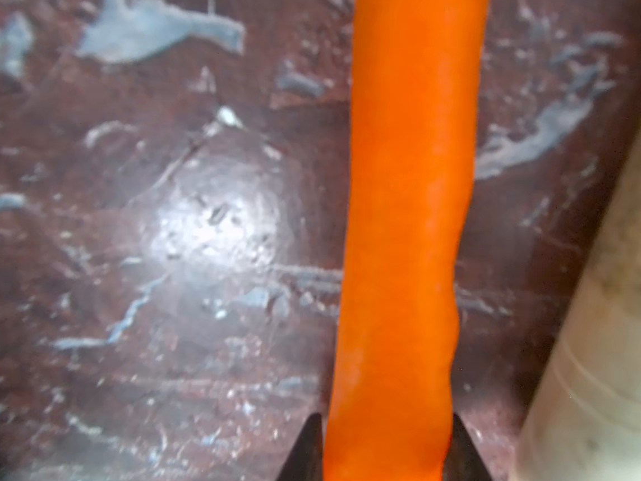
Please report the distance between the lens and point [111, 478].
~13 centimetres
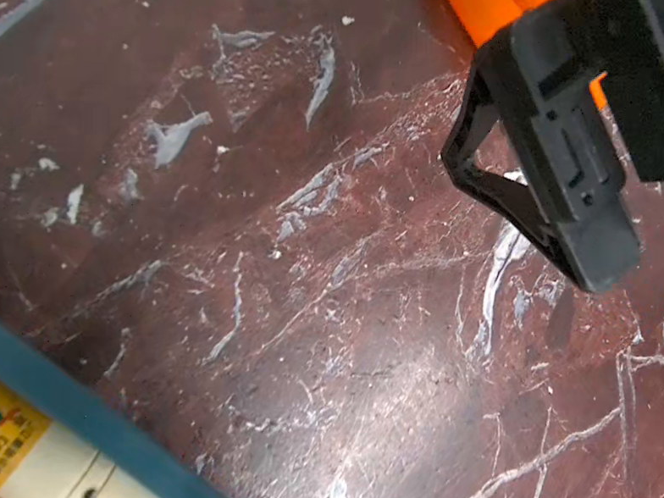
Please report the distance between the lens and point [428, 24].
~25 centimetres
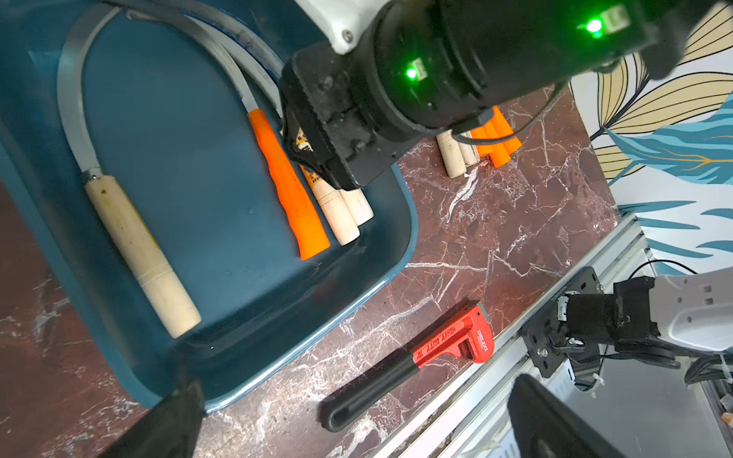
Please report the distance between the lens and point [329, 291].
~29 centimetres
